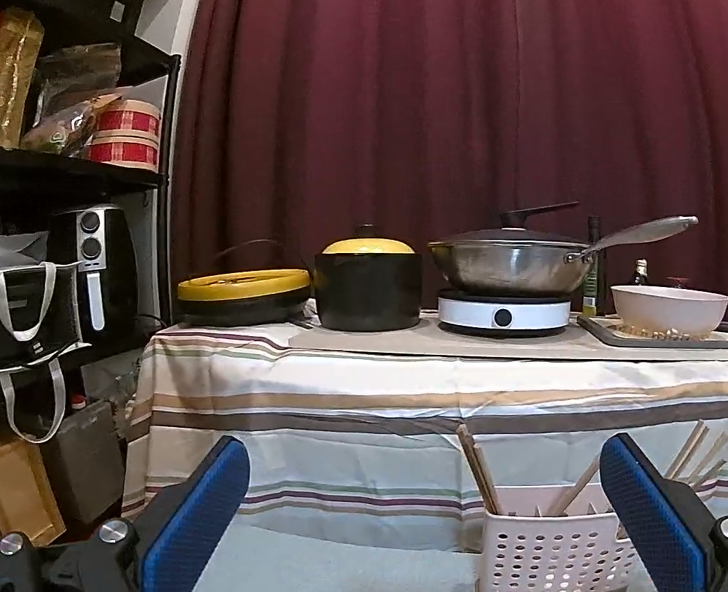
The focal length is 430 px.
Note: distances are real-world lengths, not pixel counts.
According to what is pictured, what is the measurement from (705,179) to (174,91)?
1480mm

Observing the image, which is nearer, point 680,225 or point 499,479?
point 680,225

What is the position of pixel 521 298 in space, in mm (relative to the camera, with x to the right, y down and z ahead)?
(258, 2, 668)

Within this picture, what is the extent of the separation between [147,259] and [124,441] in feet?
1.537

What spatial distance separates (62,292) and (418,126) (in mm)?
941

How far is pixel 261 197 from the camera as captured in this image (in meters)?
1.181

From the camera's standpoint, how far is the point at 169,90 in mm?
998

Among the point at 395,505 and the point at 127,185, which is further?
the point at 127,185

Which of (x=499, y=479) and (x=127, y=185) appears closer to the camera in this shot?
(x=499, y=479)

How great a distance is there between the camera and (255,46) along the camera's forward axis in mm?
1109

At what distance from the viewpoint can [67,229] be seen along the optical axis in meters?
0.786

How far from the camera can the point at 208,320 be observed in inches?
31.87

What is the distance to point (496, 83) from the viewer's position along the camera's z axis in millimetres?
1004

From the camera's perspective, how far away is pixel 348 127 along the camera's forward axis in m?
1.121

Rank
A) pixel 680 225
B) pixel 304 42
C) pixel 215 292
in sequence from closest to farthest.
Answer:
pixel 680 225 < pixel 215 292 < pixel 304 42

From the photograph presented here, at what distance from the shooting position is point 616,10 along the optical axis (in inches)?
34.11

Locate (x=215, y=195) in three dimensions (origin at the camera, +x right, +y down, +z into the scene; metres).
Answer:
(-0.440, -0.292, 1.175)

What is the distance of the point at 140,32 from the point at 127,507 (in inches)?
53.81

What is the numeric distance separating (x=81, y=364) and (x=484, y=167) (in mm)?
1077

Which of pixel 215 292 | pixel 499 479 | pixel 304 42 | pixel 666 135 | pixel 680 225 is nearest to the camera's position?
pixel 680 225

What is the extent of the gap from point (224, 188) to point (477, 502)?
3.446 feet

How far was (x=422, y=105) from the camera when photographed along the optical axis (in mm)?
1055

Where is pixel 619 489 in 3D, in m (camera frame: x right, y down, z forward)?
(0.068, 0.052, 0.092)
